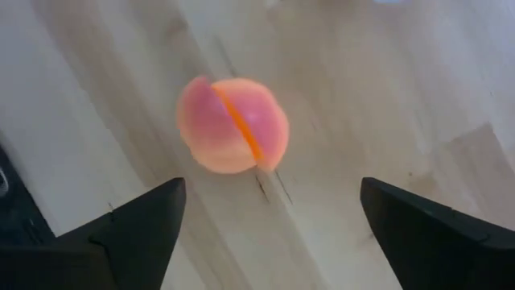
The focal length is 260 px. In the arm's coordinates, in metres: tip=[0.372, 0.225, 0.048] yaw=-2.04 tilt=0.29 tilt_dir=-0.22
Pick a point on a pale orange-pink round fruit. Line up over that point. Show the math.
Pale orange-pink round fruit: pixel (233, 125)
Going straight down, the gripper lands at: (281, 169)
Gap right in the picture ≈ -0.022 m
Gap up in the picture ≈ 0.026 m
Picture right, in the arm's axes = (cos(yaw), sin(yaw)) = (cos(-2.04), sin(-2.04)) = (-0.452, -0.892)
Picture up, in the arm's axes = (-sin(yaw), cos(yaw)) = (0.892, -0.452)
Move = gap right × picture right + gap up × picture up = -0.022 × (-0.452, -0.892) + 0.026 × (0.892, -0.452) = (0.033, 0.008) m
Goal = tip + move = (0.372, 0.225) + (0.033, 0.008) = (0.405, 0.233) m
Length of the move = √(0.033² + 0.008²) = 0.034 m
Lined up before moving (within 0.02 m)? 0.034 ≥ 0.02, so no
